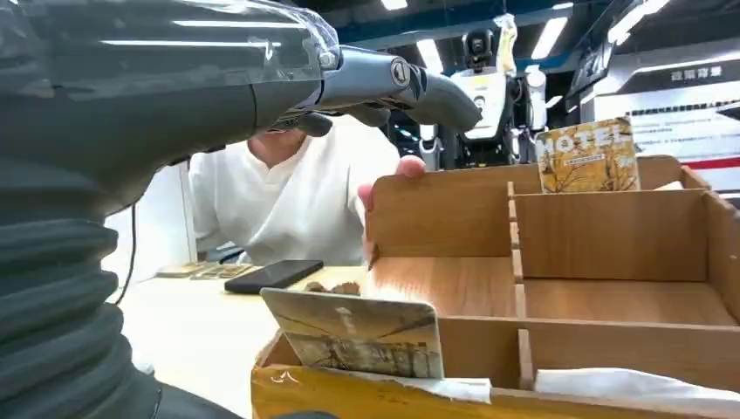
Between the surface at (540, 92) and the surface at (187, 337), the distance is 2011mm.
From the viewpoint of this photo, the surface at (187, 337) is 351mm away.
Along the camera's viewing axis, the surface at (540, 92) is 1911mm out.
